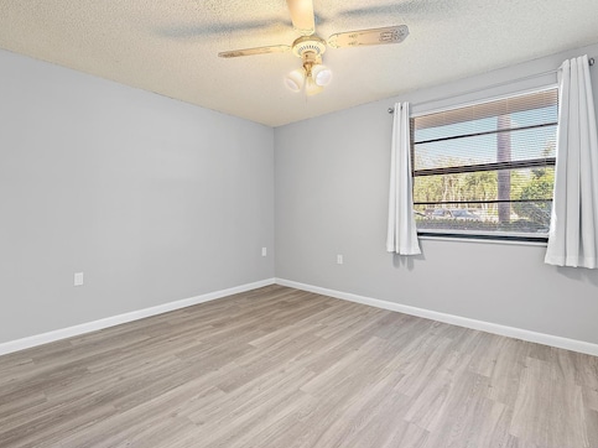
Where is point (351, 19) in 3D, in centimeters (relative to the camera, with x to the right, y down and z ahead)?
(35, -141, 212)

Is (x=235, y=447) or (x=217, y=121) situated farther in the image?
(x=217, y=121)

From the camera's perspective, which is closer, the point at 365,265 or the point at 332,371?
the point at 332,371

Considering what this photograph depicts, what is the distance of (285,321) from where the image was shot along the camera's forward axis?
130 inches

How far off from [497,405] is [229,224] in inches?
131

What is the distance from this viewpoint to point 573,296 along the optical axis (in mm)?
2673

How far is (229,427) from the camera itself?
171cm

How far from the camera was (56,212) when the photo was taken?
2.73m

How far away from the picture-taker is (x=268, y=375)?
2239mm

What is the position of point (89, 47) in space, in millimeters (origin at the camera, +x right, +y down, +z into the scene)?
(-1685, -1419, 2424)

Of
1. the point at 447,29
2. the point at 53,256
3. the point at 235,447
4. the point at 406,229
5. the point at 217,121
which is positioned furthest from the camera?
the point at 217,121

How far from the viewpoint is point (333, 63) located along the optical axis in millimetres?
2789

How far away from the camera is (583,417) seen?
1.85 meters

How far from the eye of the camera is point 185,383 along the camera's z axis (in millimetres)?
2131

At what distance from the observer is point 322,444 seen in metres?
1.60

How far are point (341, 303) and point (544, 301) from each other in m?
1.98

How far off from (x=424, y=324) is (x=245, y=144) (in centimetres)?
320

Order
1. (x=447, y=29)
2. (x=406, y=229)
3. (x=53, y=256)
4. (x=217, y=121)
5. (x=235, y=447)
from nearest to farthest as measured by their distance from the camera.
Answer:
(x=235, y=447), (x=447, y=29), (x=53, y=256), (x=406, y=229), (x=217, y=121)

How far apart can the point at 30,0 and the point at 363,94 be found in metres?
2.94

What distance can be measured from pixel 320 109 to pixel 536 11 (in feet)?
7.76

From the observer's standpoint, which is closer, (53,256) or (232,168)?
(53,256)

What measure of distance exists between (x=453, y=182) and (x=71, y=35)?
11.8ft

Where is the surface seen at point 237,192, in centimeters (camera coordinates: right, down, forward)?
(-88, -45, 435)
